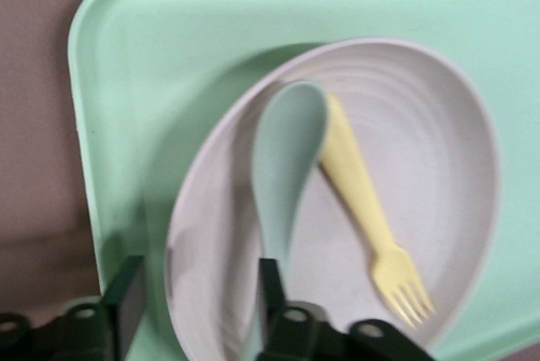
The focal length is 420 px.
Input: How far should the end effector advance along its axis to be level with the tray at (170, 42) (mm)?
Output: Still 21 millimeters.
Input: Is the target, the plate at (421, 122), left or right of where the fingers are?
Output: The answer is right.
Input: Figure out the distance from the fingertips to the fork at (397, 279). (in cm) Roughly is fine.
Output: approx 14 centimeters
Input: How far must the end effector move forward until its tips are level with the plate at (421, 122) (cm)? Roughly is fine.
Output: About 7 centimeters.
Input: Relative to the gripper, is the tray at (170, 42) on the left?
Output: Yes
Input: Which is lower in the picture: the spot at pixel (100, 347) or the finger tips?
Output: The spot at pixel (100, 347) is lower in the picture.
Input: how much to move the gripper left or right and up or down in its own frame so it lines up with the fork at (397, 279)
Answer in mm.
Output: It's 109 millimeters right and 27 millimeters down in the gripper's frame.
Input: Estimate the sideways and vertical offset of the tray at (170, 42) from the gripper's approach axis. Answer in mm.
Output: Aligning the claw with the tray at (170, 42) in the gripper's own frame takes 14 millimeters left and 101 millimeters up.
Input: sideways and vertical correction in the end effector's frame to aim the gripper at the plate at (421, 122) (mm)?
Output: You'd move 119 millimeters right and 65 millimeters up.
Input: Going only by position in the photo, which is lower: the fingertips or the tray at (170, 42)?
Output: The fingertips are lower in the photo.
